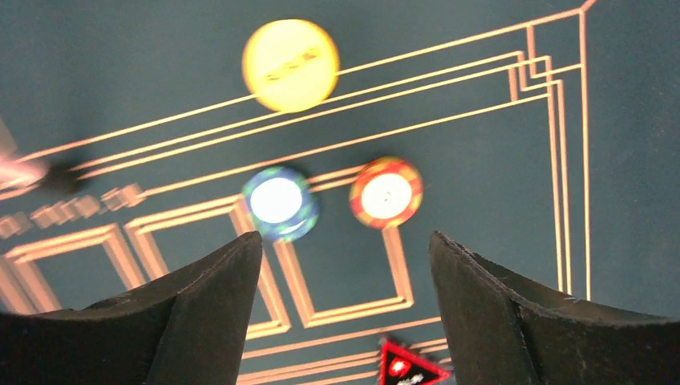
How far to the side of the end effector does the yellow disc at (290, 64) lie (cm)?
2.9 to the left
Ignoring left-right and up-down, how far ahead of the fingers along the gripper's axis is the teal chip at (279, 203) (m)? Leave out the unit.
0.062
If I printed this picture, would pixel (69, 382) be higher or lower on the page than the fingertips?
lower
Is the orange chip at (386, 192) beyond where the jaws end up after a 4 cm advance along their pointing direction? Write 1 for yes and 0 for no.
1
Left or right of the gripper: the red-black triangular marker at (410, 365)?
right
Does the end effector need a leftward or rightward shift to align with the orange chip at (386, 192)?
right
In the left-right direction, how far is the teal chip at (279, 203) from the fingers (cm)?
3.9 to the left
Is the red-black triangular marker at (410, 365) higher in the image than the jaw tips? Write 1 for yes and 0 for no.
0
